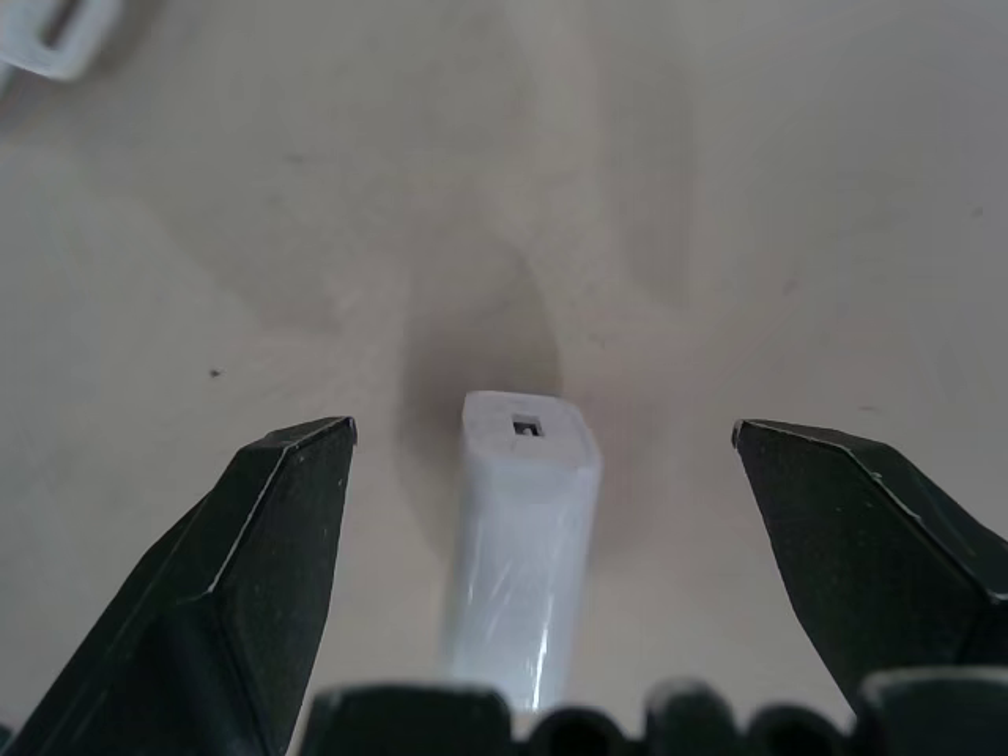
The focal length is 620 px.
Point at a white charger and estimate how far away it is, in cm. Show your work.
Position in the image: (529, 452)
Opposite edges: (457, 546), (587, 557)
Size in the image = √((587 − 457)² + (557 − 546)²) = 130 px
Physical size ≈ 2.4 cm
Distance from the camera = focal length × physical size ÷ size in the image = 620 × 2.4 ÷ 130 = 11.4 cm
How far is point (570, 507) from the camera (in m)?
0.107
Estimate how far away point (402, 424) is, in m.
0.134
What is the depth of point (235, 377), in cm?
13.0
